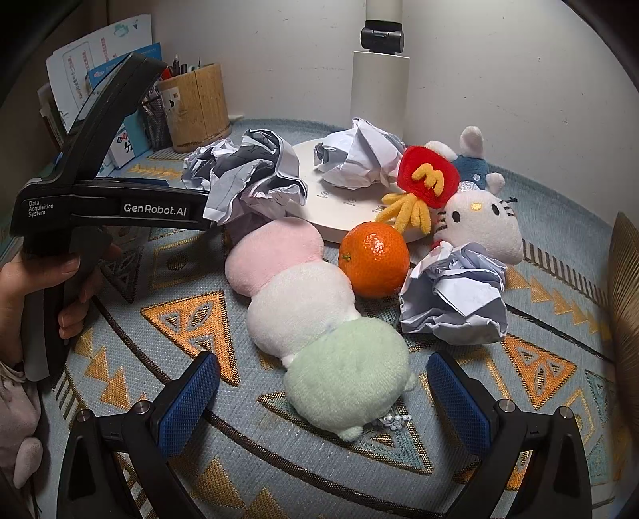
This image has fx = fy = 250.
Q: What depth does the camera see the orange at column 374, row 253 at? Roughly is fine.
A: 11 centimeters
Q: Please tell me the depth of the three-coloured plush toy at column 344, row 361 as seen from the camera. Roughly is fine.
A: 9 centimeters
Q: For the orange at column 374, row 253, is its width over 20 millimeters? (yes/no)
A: Yes
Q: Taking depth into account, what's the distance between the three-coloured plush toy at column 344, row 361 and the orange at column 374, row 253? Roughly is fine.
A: 5 centimeters
